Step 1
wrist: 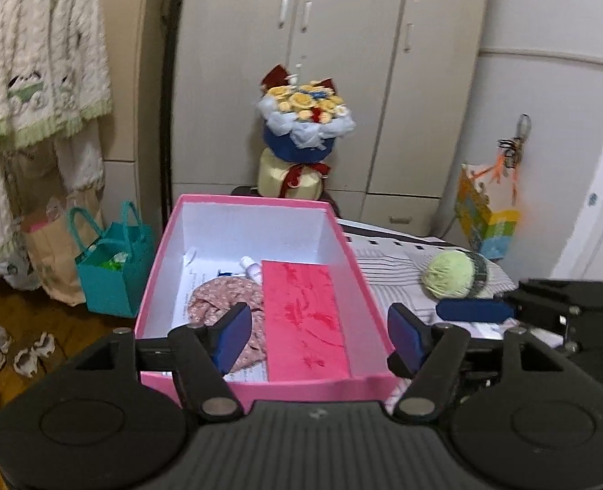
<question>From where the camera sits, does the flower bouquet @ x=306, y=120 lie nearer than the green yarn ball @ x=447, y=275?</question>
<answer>Nope</answer>
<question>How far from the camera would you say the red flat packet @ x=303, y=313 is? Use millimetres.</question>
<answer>Approximately 384 mm</answer>
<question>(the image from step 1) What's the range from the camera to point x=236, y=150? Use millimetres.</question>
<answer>Approximately 1072 mm</answer>
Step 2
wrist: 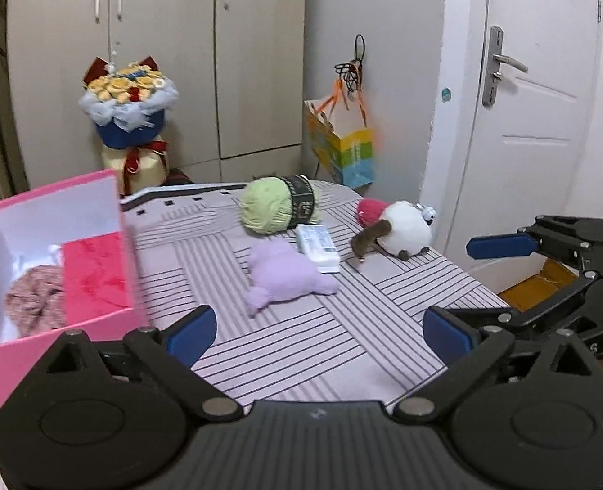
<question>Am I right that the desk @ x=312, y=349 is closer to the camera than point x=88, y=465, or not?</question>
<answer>Nope</answer>
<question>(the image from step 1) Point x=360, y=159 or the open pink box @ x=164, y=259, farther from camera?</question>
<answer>Point x=360, y=159</answer>
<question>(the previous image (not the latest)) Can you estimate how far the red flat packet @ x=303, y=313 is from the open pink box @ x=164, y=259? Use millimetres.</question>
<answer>Approximately 168 mm</answer>
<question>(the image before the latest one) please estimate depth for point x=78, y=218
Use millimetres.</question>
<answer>Approximately 952 mm</answer>
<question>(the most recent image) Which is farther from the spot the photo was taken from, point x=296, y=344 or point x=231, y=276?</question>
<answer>Point x=231, y=276</answer>
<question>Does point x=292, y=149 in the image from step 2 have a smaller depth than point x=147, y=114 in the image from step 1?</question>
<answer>Nope</answer>
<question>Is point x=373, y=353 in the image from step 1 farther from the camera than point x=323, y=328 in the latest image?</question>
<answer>Nope</answer>
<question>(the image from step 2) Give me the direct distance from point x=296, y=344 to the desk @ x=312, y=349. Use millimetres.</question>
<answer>Approximately 17 mm</answer>
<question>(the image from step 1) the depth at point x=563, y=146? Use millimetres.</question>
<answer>Approximately 674 mm</answer>
